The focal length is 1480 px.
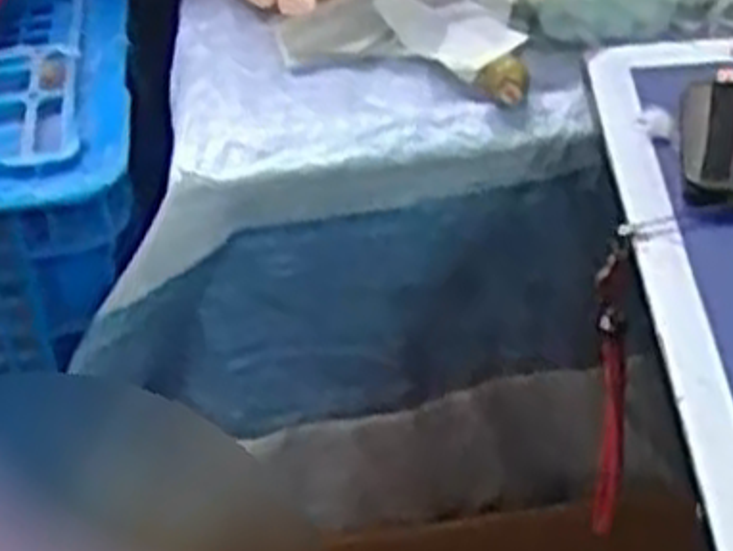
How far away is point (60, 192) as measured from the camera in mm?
682

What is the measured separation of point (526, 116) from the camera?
0.683m

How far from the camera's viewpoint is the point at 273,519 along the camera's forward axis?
77.1 cm

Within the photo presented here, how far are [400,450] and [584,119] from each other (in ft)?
0.679

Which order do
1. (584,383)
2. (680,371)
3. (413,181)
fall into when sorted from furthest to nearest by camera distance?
(584,383) → (413,181) → (680,371)

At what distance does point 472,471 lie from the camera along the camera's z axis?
792mm

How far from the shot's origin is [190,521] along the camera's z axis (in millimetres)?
757

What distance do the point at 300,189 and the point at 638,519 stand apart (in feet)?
0.841

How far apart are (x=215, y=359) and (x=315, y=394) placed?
5.3cm

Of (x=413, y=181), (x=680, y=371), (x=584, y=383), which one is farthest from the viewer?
(x=584, y=383)

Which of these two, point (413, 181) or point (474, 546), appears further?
point (474, 546)

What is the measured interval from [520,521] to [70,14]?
14.11 inches

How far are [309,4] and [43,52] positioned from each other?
0.135 meters

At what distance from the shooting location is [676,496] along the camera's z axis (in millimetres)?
774

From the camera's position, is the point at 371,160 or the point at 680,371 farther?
the point at 371,160

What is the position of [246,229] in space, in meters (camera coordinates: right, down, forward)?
(-0.055, -0.021, 0.688)

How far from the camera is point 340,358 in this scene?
2.409ft

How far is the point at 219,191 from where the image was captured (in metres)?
0.681

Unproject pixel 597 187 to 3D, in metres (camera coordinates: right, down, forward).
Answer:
(0.106, -0.040, 0.672)

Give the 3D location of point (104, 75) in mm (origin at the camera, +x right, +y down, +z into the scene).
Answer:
(-131, -100, 744)

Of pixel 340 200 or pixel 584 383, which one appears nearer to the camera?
pixel 340 200

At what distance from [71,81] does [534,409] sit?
287mm

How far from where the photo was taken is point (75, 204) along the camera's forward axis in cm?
68.8
